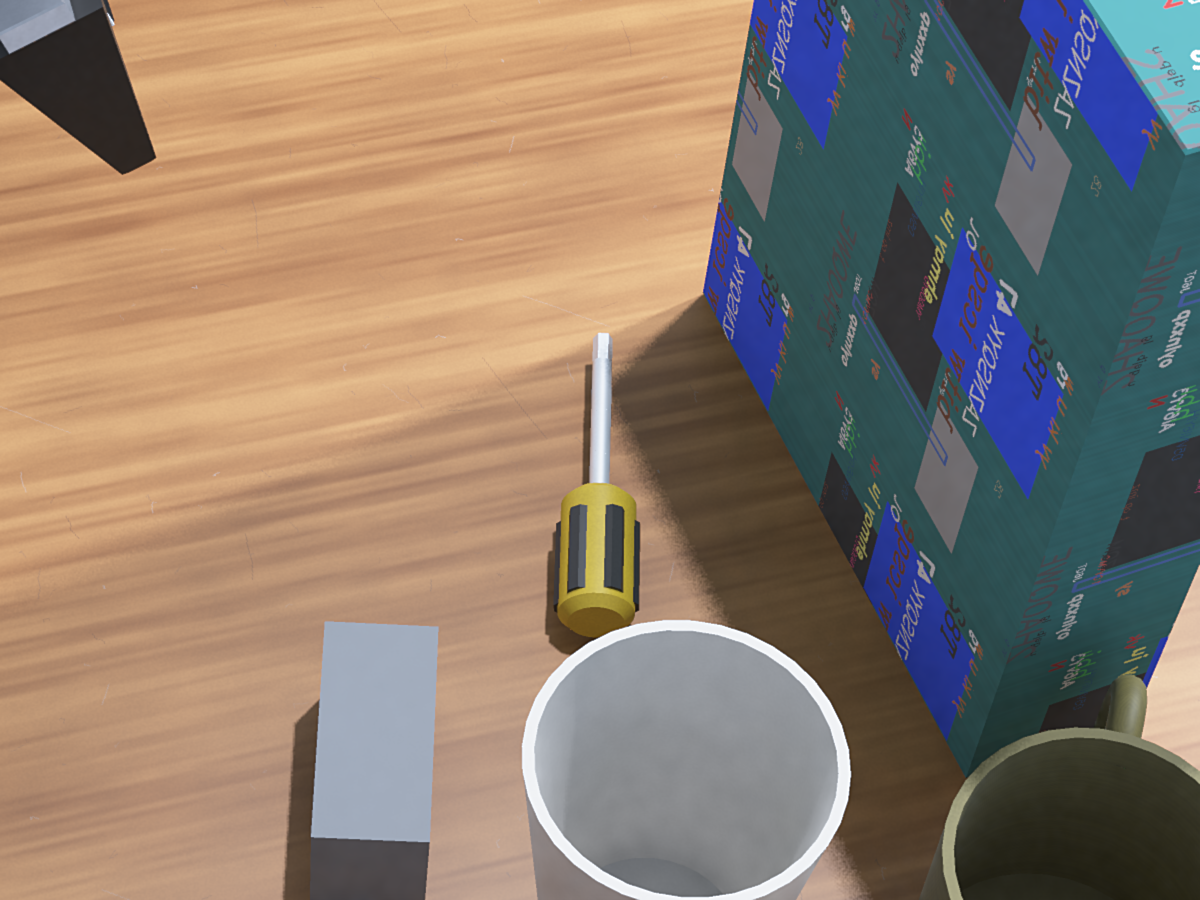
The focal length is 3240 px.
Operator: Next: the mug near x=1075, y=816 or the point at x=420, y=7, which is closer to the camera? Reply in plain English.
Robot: Going with the mug near x=1075, y=816.
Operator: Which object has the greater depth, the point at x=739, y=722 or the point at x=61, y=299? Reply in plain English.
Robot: The point at x=61, y=299, I'd say.
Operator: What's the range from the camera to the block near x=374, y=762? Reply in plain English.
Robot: Maybe 88.5 centimetres.
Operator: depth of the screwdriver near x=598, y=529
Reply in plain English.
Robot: Around 95.5 centimetres.
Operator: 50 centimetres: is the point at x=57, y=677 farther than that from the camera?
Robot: Yes
